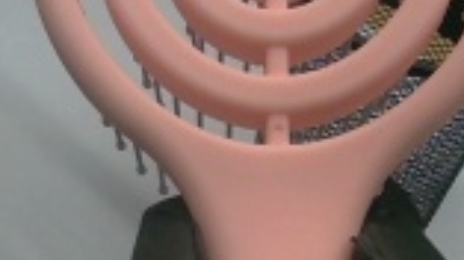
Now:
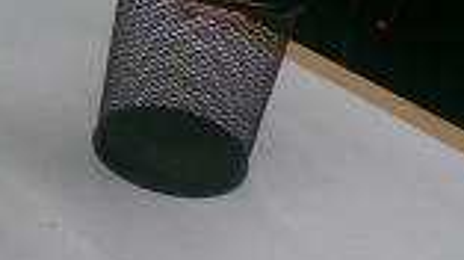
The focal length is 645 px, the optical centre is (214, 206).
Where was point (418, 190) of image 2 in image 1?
out of view
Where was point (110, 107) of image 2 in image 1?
hidden
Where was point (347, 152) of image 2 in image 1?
out of view
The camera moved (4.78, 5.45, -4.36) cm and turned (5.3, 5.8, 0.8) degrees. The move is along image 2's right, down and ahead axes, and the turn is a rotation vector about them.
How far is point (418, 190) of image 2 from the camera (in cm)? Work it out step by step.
Same point in image 1: out of view, so can't triangulate
Depth: about 37.9 cm
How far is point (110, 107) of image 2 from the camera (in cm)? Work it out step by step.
Same point in image 1: hidden, so can't triangulate
Depth: about 30.6 cm
